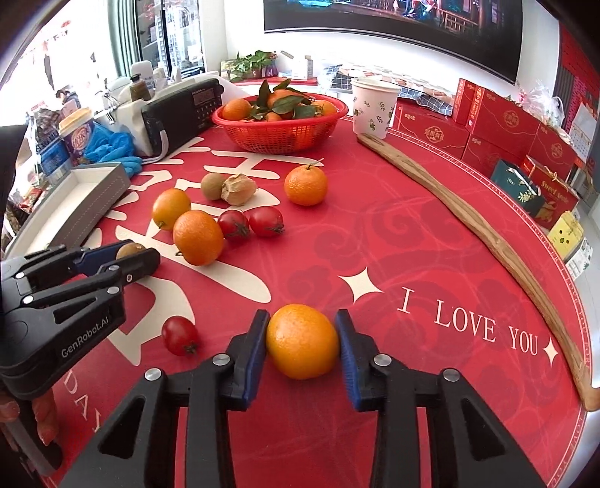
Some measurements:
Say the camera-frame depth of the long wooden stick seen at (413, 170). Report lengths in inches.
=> Looks like 8.9 in.
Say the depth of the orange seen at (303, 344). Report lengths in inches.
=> Looks like 3.7 in.
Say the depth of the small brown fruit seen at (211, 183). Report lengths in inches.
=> Looks like 7.3 in.
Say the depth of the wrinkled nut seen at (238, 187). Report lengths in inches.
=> Looks like 7.0 in.
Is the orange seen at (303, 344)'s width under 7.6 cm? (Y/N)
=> Y
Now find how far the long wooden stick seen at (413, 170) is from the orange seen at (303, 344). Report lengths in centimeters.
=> 22.6 cm or so.
